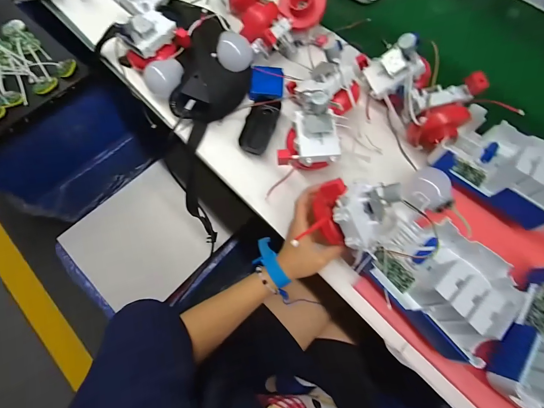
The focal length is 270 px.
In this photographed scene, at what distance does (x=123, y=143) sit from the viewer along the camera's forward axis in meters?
0.982

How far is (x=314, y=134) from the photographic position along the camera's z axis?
410 mm

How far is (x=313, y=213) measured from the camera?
1.193ft

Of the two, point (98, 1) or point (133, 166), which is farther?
point (133, 166)

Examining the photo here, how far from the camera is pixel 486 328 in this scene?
12.75 inches

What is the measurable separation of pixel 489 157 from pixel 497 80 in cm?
43.1

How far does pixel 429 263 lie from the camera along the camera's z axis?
39.8 cm

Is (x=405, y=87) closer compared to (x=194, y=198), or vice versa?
(x=405, y=87)

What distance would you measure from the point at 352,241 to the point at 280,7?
0.452m

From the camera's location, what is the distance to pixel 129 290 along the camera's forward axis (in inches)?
36.75

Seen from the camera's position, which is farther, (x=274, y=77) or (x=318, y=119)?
(x=274, y=77)

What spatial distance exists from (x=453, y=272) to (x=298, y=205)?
0.705 ft

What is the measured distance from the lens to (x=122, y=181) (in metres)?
1.080

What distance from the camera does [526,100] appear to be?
78.9 cm

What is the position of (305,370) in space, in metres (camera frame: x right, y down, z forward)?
(0.059, 0.293, 0.498)

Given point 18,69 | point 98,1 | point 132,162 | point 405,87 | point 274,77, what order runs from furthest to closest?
point 132,162 > point 18,69 > point 98,1 > point 274,77 > point 405,87

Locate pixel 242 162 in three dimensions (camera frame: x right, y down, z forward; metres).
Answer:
(-0.051, -0.072, 0.466)

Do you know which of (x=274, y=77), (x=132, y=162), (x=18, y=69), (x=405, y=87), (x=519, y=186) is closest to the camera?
(x=519, y=186)

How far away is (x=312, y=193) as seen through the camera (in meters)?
0.361

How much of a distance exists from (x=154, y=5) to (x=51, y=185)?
0.683 metres

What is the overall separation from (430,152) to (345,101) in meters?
0.161

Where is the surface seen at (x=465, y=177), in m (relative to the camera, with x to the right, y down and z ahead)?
(0.308, -0.043, 0.443)

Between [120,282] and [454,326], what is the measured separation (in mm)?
941
